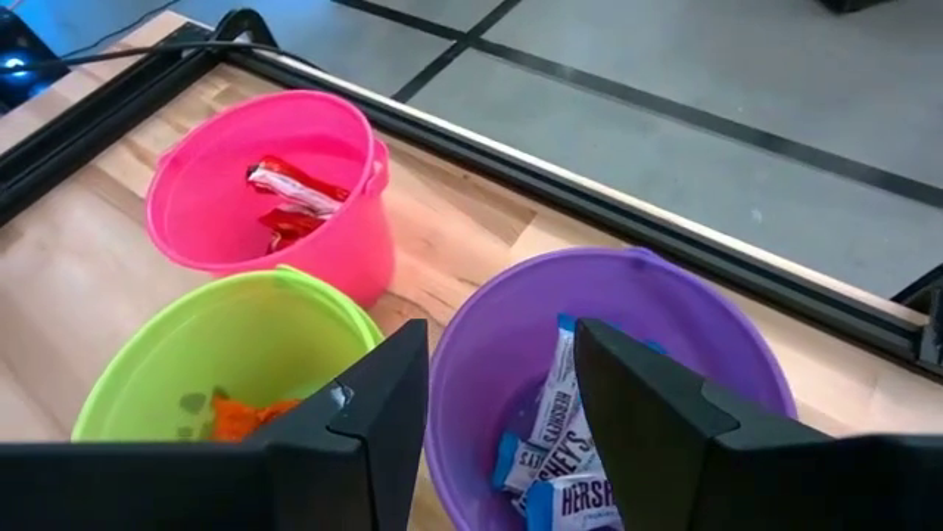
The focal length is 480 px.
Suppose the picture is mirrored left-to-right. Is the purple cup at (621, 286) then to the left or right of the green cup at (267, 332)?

left

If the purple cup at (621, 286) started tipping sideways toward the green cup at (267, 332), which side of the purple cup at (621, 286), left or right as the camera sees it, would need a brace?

left

